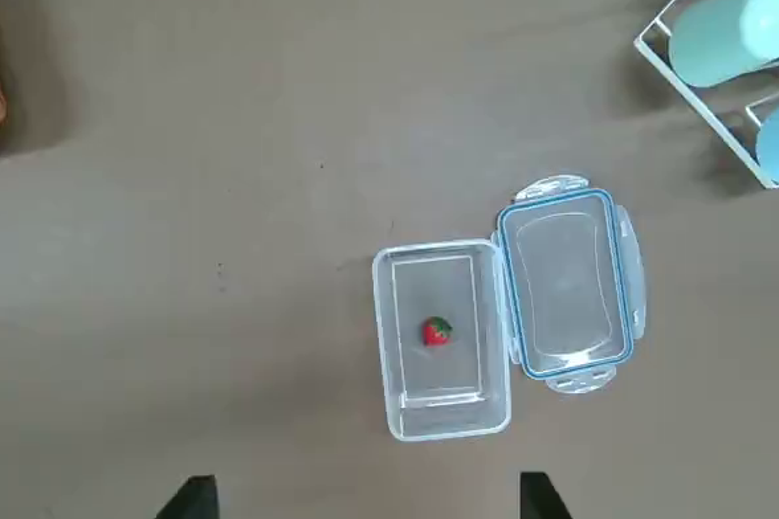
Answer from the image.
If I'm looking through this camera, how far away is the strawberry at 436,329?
556 millimeters
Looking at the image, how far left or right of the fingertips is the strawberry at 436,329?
right: 44 millimeters
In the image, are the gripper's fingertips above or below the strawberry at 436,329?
below
